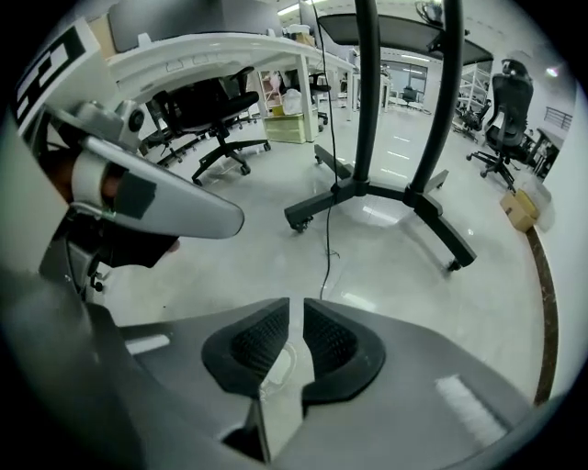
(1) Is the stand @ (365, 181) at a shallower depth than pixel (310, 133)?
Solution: Yep.
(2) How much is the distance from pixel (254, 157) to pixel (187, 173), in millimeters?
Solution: 721 mm.
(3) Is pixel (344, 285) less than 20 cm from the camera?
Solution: Nope.
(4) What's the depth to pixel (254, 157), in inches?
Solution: 38.5 in.
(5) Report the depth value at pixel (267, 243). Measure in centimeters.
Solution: 46.4 cm.
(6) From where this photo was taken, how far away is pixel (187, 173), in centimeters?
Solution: 106.9 cm.
